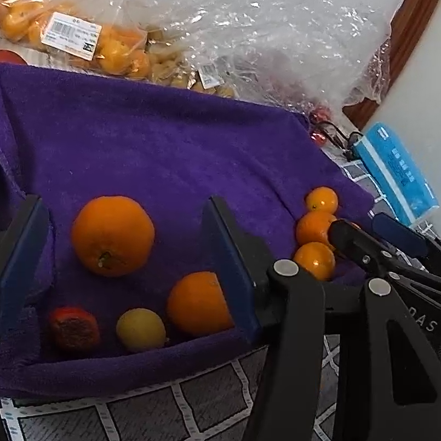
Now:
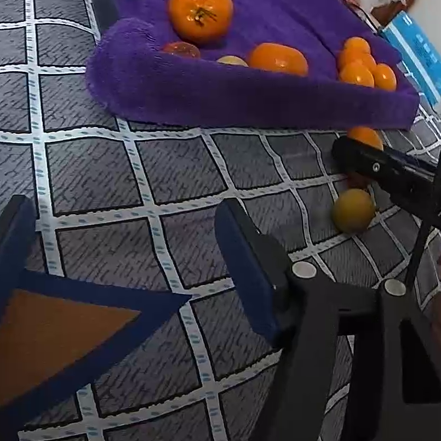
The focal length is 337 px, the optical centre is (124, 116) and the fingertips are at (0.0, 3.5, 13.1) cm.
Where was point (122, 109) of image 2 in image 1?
[1, 392]
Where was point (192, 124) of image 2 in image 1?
[85, 395]
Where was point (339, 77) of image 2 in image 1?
[294, 262]
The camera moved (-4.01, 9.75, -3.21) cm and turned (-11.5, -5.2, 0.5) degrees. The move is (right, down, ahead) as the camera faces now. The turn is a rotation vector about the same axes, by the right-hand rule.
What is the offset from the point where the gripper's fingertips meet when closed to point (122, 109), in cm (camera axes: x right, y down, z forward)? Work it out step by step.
Match in image 1: (1, 392)
Lens distortion: too large to triangulate
Depth ≈ 15.5 cm
Right of the camera = (x − centre x) × depth / focal length = (122 − 124) × 15.5 / 337 = -0.1 cm
Down from the camera = (y − centre y) × depth / focal length = (109 − 116) × 15.5 / 337 = -0.3 cm
Offset = (right, down, depth) − fingertips = (-0.1, -0.3, 15.5) − (0.0, 3.5, 13.1) = (-0.1, -3.8, 2.4) cm
If I closed now, would that point be between the fingertips? no
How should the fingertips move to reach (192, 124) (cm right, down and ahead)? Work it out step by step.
Match in image 1: (85, 395)
Lens distortion: too large to triangulate
Depth ≈ 16.9 cm
Right of the camera = (x − centre x) × depth / focal length = (192 − 124) × 16.9 / 337 = 3.4 cm
Down from the camera = (y − centre y) × depth / focal length = (124 − 116) × 16.9 / 337 = 0.4 cm
Offset = (right, down, depth) − fingertips = (3.4, 0.4, 16.9) − (0.0, 3.5, 13.1) = (3.4, -3.1, 3.8) cm
If I closed now, would that point be between the fingertips? no
